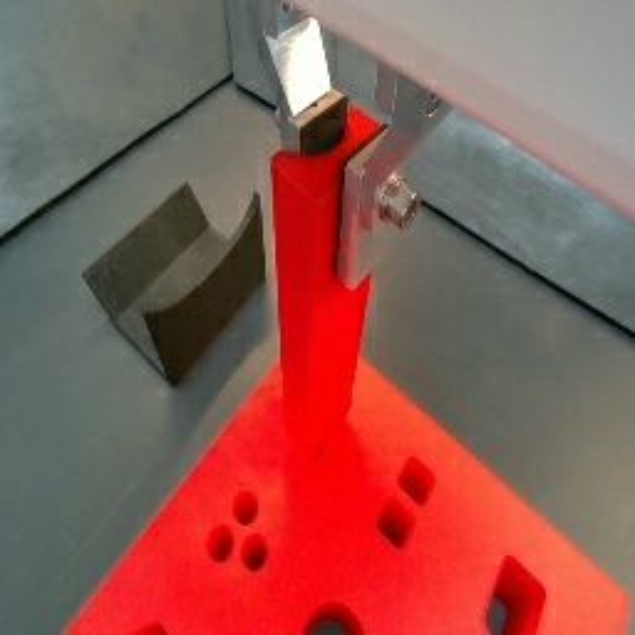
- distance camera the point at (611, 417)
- I'd say 0.318 m.
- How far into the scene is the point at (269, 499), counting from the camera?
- 0.231 m or so.
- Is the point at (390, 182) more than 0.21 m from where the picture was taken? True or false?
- False.
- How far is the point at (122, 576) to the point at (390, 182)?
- Straight line: 0.209 m.
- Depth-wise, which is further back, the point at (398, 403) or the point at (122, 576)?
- That's the point at (398, 403).
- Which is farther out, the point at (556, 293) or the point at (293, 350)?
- The point at (556, 293) is farther.
